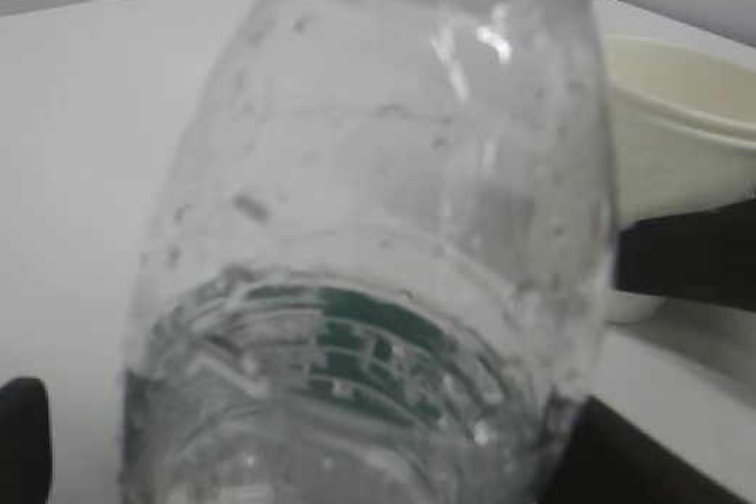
How far do I need to slide sideways to line up with the cup? (in metres) Count right as positive.
Answer:
0.12
Tell me how much farther the gripper must advance to line up with the cup. (in metres)
Answer:
0.12
How far up or down in the gripper frame must the TCP shift to be aligned with the cup? (in metres) Count up as positive.
Answer:
0.02
